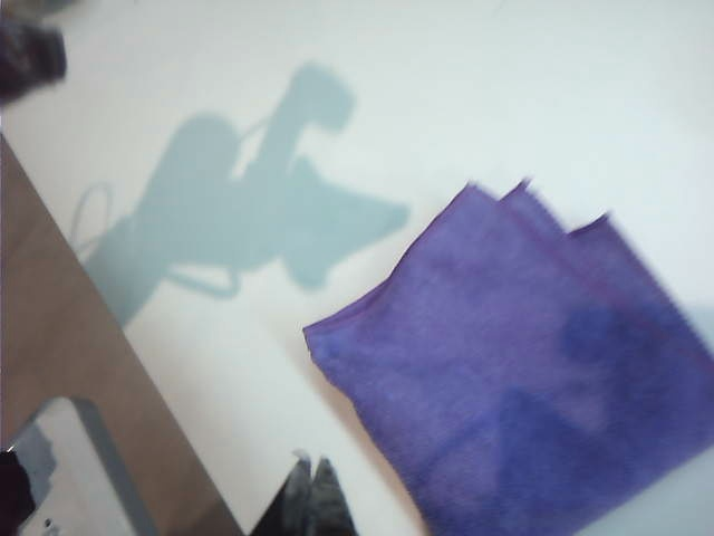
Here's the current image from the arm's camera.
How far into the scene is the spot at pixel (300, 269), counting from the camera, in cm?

34.0 cm

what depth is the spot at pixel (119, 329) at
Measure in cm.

39.4 cm

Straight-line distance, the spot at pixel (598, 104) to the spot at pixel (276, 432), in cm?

27.3 cm

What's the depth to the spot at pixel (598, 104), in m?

0.287 m

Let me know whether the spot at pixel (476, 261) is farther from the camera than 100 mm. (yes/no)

yes

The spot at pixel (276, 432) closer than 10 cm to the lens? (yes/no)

no

